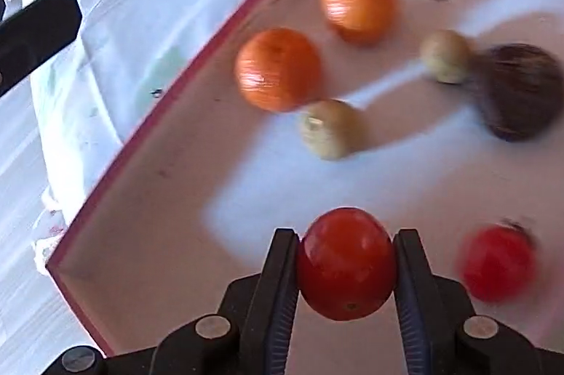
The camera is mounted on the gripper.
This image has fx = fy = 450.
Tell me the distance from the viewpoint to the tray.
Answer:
20.2 centimetres.
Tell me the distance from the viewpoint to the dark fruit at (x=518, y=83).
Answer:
16.8 centimetres.
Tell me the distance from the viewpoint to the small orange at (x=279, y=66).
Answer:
18.8 centimetres.
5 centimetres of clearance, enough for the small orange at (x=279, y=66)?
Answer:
Yes.
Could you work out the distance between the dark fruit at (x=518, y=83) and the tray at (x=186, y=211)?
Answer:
16.0 centimetres.
